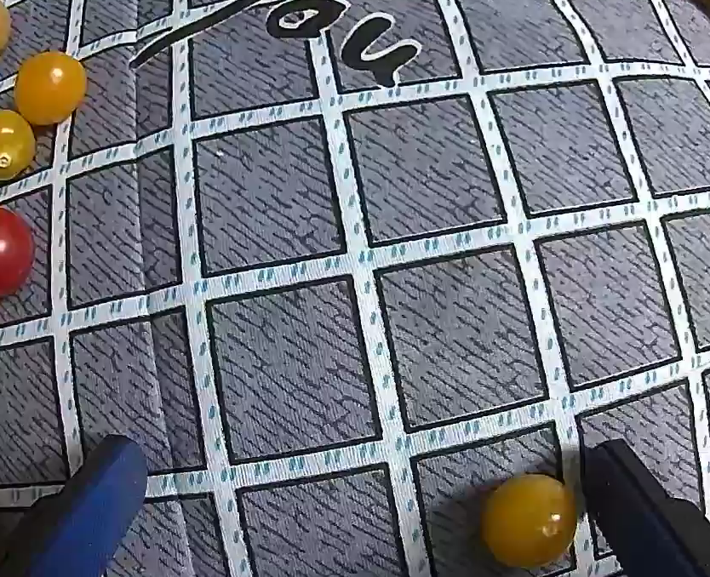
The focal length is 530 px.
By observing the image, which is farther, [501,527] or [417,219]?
[417,219]

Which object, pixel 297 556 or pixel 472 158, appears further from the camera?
pixel 472 158

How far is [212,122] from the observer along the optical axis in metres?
0.130

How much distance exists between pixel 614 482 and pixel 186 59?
15.2 cm

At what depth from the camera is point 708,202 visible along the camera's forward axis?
0.125 metres

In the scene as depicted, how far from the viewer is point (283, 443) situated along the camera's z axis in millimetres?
112

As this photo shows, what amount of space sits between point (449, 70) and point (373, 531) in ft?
0.390

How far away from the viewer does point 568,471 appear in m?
0.110

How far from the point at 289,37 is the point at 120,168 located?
0.060 meters

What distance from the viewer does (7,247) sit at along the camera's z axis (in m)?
0.109

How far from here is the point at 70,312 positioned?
0.120 meters

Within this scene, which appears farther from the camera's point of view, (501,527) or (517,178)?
(517,178)

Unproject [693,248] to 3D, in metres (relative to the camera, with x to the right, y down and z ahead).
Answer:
(0.092, -0.011, 0.121)

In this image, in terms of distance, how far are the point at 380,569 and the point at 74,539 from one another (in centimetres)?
6.6

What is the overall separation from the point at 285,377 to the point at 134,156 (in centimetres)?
7.3

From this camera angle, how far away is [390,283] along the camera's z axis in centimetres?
12.0

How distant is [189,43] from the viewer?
137 mm

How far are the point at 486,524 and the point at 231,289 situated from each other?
7.8 cm

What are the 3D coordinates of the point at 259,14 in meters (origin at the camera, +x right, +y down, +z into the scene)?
(-0.029, -0.081, 0.139)

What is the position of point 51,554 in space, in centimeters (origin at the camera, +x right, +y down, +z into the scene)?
(-4.9, 4.3, 6.7)

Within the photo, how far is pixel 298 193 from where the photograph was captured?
0.413ft
